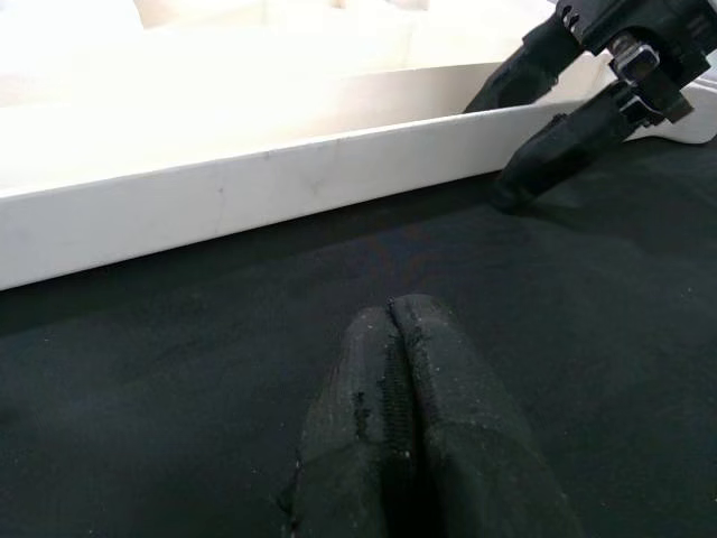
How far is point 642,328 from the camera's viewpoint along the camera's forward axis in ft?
0.65

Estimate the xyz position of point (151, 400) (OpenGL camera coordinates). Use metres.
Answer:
(-0.069, -0.042, -0.149)

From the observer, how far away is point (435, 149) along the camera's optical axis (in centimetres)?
22.7

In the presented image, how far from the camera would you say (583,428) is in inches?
6.12

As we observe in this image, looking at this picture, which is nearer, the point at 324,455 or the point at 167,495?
the point at 324,455

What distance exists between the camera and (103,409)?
145 millimetres

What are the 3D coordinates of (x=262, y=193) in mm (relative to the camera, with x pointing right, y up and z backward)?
(-43, 33, -193)

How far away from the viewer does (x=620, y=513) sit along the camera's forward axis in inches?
5.31

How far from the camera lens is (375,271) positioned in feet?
0.66

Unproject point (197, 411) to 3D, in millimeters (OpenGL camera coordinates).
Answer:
(-54, -45, -148)

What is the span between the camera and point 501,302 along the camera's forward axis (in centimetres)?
19.7

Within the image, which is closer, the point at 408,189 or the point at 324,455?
the point at 324,455

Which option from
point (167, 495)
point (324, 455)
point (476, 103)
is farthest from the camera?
point (476, 103)

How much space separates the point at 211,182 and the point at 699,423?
0.20m

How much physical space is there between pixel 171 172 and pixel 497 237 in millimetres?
152

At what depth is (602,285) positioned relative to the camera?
0.705 ft

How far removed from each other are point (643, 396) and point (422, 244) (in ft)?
0.35

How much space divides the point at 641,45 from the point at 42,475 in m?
0.26

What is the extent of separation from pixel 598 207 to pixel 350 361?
9.54 inches

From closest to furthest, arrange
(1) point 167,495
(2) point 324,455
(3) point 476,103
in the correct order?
(2) point 324,455 → (1) point 167,495 → (3) point 476,103

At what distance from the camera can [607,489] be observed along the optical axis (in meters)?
0.14

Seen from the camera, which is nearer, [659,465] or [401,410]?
[401,410]

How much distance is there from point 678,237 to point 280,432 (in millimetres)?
236
